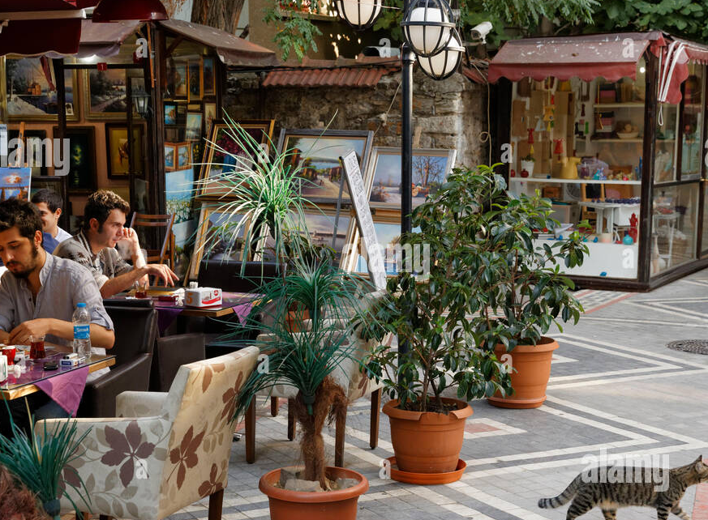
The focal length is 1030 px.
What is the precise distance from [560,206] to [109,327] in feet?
29.9

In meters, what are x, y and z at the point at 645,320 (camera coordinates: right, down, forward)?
(3.20, 0.66, 11.15)

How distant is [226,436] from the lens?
4600mm

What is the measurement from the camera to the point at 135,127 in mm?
13376

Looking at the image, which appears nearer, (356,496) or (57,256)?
(356,496)

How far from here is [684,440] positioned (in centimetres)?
675

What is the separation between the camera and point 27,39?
6.95 m

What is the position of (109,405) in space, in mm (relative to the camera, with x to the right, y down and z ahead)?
(-1149, 686, 4856)

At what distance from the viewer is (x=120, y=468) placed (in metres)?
4.18

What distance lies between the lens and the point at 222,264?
334 inches

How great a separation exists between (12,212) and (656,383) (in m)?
5.39

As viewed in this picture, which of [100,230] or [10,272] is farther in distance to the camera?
[100,230]

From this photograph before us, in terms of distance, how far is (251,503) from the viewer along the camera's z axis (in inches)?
218

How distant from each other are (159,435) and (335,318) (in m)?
1.15

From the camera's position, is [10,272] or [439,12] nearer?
[10,272]

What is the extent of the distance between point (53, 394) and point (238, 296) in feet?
9.45

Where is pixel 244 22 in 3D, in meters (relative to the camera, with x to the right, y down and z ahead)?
(-1.74, -3.78, 16.55)

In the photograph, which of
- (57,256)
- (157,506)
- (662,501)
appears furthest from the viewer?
(57,256)

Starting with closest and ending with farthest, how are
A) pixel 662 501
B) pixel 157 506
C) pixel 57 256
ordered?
pixel 157 506 < pixel 662 501 < pixel 57 256

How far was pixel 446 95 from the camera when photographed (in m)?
12.9

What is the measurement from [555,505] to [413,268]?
1673 mm

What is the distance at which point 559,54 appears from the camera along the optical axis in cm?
1249

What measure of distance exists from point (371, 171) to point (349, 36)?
605 centimetres
